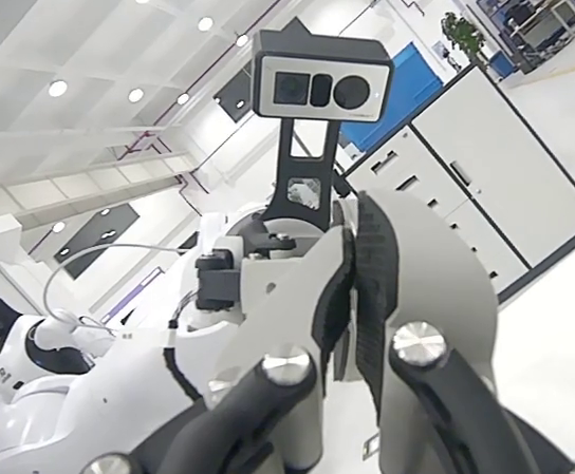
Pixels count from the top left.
Taking depth into account, what's the distance between the point at (539,168) and the point at (150,112)?
Answer:
5.58 m
distance from camera to the point at (98,182)?
Answer:
6.50 m
I need to know if the point at (101,198) is closer than 3 m to the camera. Answer yes or no.
Answer:
no
